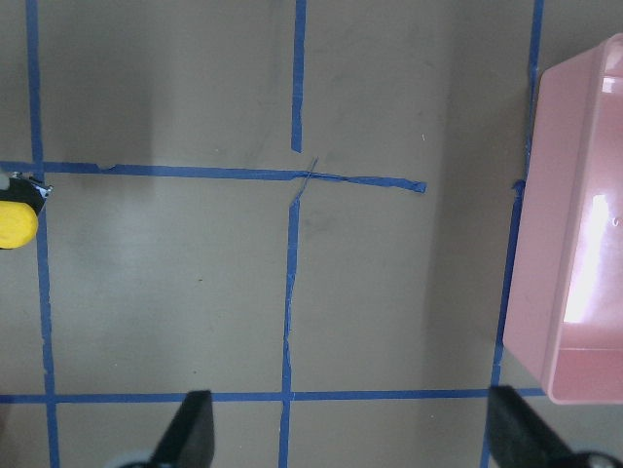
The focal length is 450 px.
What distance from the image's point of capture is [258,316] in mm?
473

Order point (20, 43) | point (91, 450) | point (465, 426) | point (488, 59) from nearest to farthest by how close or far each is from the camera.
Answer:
1. point (20, 43)
2. point (488, 59)
3. point (91, 450)
4. point (465, 426)

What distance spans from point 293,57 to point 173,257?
9.00 inches

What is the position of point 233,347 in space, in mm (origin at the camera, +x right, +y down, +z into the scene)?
(-84, 118, 476)

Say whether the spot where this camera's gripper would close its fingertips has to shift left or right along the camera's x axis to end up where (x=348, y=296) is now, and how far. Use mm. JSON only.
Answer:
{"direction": "right", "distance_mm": 26}

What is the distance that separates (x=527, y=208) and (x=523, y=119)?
0.091 meters

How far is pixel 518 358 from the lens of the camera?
1.532 feet

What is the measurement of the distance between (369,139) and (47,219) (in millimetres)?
323

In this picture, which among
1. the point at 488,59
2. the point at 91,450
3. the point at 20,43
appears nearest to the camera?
the point at 20,43

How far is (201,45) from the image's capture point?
0.421 m

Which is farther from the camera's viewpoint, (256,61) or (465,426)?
(465,426)

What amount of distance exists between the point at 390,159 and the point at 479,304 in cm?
18.8

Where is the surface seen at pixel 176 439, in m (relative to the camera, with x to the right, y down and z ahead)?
(-0.035, 0.052, 0.116)

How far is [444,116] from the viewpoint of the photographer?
0.456 m

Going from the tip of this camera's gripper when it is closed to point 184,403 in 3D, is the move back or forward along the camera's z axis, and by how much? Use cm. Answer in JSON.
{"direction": "back", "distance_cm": 2.3}

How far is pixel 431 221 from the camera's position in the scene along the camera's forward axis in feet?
1.555

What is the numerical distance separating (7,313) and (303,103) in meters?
0.359

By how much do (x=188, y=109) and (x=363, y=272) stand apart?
0.782 feet

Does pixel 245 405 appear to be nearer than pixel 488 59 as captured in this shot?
No

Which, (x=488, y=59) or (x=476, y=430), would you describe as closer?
(x=488, y=59)

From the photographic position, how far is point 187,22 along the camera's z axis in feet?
1.368

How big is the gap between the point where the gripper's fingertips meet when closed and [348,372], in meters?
0.347

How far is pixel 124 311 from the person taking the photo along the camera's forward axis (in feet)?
1.503

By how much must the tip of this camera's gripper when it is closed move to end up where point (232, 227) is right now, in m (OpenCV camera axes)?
(-0.093, -0.066, 0.294)

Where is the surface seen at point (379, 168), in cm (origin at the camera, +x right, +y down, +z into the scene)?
(6.7, -6.8, 45.8)

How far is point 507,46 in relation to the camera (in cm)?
45.0

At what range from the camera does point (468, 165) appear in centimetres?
46.7
